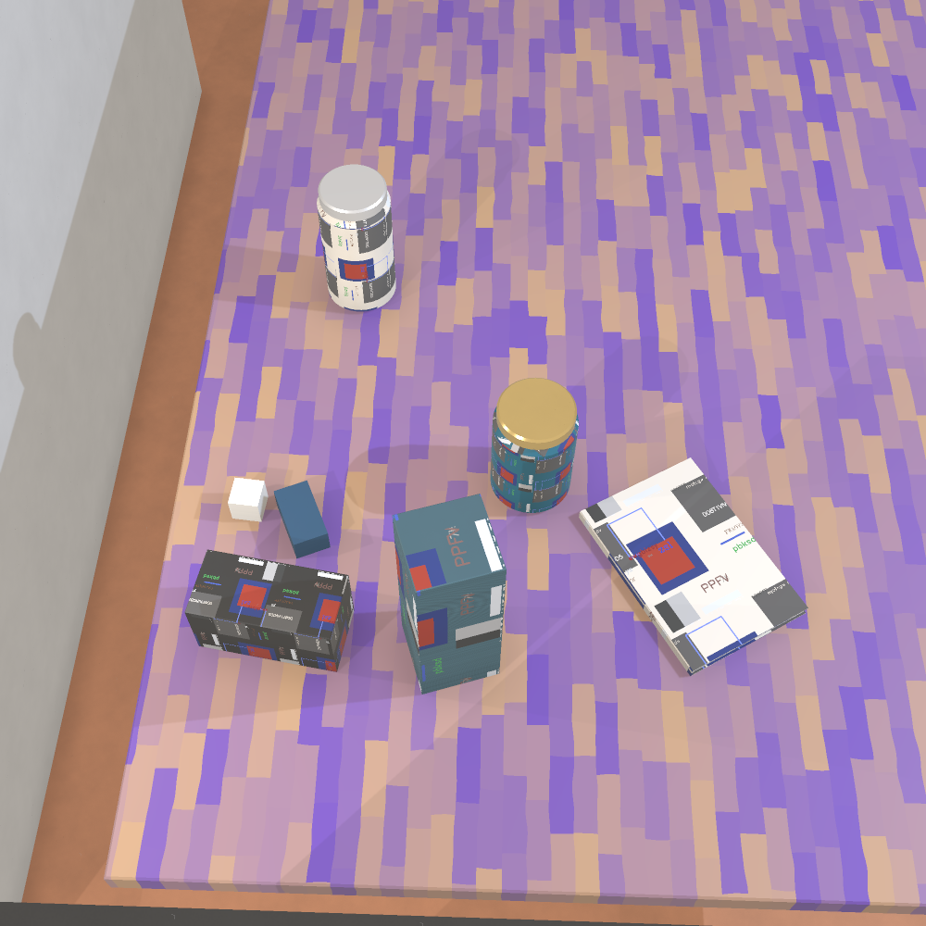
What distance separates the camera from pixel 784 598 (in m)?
1.12

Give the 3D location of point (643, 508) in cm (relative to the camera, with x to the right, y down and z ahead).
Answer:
(17.4, 4.4, 117.3)

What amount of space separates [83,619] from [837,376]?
1124 mm

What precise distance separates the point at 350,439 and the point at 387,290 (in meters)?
0.18

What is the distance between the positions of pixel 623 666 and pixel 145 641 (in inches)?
35.76

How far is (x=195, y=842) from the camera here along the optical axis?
1008 millimetres

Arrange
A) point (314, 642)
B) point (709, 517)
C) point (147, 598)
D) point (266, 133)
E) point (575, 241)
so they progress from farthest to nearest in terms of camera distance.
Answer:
point (147, 598) > point (266, 133) > point (575, 241) > point (709, 517) > point (314, 642)

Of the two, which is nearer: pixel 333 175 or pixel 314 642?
pixel 314 642

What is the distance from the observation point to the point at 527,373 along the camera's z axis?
127.6 centimetres

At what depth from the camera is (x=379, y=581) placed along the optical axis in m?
1.14

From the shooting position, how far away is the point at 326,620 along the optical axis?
1.04m

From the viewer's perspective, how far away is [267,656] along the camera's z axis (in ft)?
3.59

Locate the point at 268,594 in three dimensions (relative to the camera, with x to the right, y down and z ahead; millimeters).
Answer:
(-169, 114, 1055)

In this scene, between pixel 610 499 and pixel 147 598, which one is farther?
pixel 147 598

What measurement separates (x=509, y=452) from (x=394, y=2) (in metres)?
0.80

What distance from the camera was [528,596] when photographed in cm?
113.3

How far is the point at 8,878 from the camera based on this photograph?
1522mm

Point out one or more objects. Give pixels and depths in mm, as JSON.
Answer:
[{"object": "box", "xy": [270, 610], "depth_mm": 1047}, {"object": "book", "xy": [692, 565], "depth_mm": 1139}]
